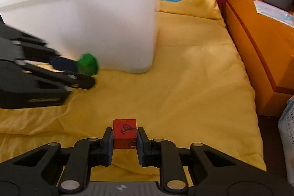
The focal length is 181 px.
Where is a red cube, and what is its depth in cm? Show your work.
Pixel: (124, 133)
Edges: (124, 119), (124, 148)
Size in pixels = 148 − 119 = 29 px
Actual size ≈ 2.3 cm
Distance = focal length × actual size / size in pixels = 181 × 2.3 / 29 = 14.4 cm
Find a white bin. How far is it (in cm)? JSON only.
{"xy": [102, 23], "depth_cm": 20.4}
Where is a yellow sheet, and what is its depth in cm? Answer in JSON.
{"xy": [187, 96], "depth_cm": 20.6}
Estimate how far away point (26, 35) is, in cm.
19.1
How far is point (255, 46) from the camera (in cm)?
21.6
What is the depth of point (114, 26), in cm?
20.4
